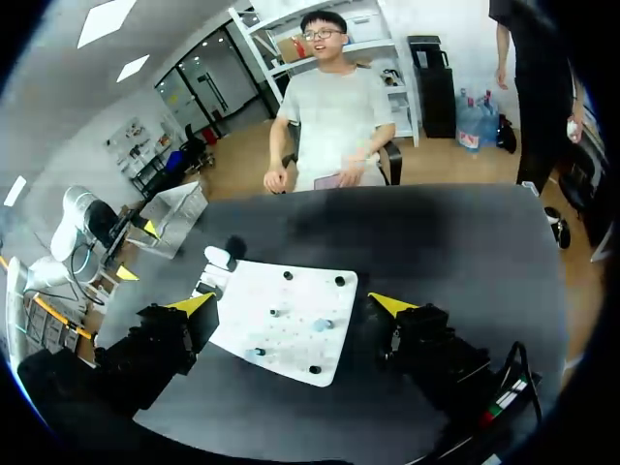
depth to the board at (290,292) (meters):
0.288
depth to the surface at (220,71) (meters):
3.165
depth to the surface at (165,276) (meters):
0.442
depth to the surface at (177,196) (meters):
0.636
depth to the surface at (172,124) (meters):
3.895
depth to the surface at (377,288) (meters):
0.248
